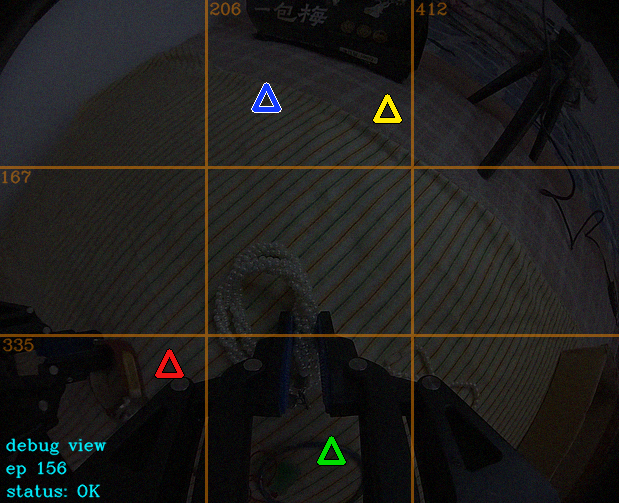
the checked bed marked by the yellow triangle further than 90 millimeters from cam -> Yep
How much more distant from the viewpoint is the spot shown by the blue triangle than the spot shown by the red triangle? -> Approx. 58 millimeters
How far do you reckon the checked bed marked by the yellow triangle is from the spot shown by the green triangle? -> Approx. 267 millimeters
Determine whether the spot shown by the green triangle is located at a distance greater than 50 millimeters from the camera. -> Yep
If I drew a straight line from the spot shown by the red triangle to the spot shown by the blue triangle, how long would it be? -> Approx. 224 millimeters
